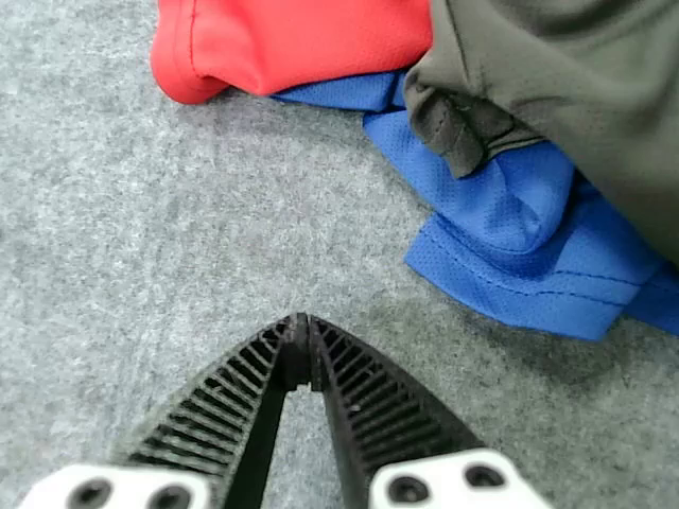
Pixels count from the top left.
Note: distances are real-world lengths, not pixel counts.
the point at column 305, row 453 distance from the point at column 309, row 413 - 11 millimetres
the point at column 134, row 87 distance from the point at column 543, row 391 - 165 millimetres
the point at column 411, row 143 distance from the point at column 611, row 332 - 76 millimetres
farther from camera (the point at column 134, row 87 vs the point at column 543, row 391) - the point at column 134, row 87
